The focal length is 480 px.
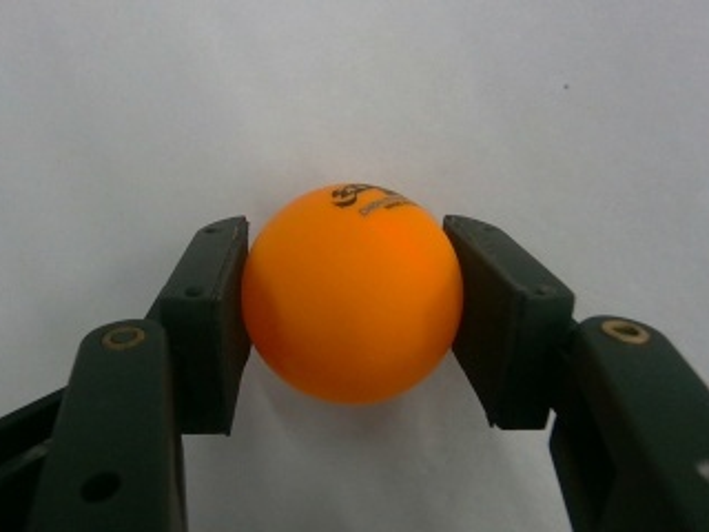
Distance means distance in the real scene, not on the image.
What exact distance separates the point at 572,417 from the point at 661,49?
0.092m

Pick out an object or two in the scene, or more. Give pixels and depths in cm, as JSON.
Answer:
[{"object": "orange ping-pong ball", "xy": [351, 293], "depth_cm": 8.0}, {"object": "white table sheet", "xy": [63, 109], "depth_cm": 10.7}]

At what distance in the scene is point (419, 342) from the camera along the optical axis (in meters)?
0.083

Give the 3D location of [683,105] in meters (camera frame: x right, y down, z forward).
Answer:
(0.075, -0.037, 0.117)

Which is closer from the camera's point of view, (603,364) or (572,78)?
(603,364)

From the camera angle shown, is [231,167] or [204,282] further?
[231,167]

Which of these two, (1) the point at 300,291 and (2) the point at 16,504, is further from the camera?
(1) the point at 300,291

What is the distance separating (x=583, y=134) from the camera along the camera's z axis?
4.55 inches

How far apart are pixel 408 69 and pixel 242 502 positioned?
0.108m

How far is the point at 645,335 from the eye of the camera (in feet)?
0.242

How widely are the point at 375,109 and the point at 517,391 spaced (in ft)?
0.224

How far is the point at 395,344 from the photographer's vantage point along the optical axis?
0.081 meters

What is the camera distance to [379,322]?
80 millimetres

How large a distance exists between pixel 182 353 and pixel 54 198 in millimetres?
62

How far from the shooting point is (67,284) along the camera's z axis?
0.107 meters

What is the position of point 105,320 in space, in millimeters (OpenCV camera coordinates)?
(-58, 13, 108)

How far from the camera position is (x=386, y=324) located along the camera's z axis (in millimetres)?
81

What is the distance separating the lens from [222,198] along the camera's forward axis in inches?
4.32
